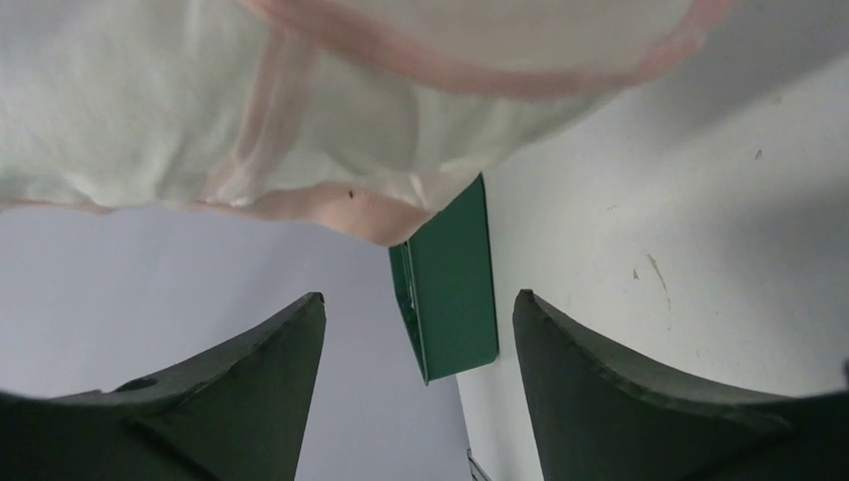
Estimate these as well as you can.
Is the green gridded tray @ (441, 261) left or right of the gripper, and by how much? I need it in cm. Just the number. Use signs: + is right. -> +2.2
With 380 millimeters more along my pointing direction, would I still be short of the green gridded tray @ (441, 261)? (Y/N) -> N
